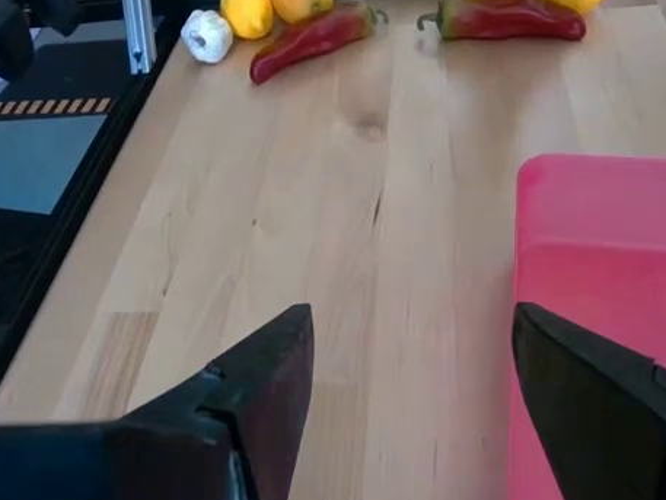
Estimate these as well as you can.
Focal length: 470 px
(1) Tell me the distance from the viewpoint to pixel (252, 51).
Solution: Its depth is about 46.9 cm.
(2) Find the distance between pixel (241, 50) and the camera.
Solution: 47.5 cm.
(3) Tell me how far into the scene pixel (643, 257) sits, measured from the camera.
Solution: Approximately 26.8 cm.
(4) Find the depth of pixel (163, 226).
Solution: I'd estimate 35.9 cm.
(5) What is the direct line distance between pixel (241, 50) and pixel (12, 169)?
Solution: approx 171.8 cm
